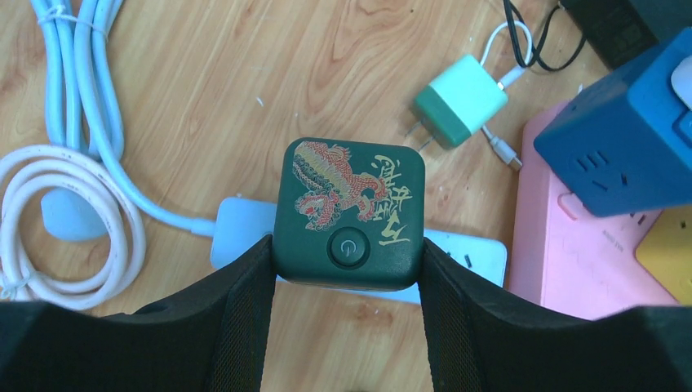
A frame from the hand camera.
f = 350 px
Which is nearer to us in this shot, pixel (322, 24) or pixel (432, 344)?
Pixel (432, 344)

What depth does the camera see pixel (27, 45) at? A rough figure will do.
24 centimetres

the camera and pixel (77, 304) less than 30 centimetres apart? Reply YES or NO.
YES

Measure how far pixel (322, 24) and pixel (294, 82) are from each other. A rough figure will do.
5 centimetres

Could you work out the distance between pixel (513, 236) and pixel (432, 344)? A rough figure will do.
12 centimetres

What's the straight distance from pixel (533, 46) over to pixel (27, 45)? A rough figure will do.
34 centimetres

